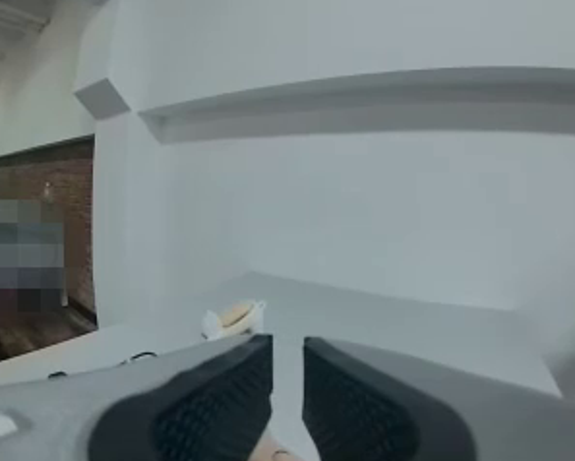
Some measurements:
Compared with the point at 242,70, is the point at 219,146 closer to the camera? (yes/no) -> no
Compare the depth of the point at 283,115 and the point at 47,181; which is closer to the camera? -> the point at 283,115
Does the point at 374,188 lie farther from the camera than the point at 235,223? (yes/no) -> no
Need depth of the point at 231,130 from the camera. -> 119.7 centimeters
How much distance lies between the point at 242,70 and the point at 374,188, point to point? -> 63.5 centimeters
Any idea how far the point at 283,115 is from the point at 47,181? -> 251.5 centimeters
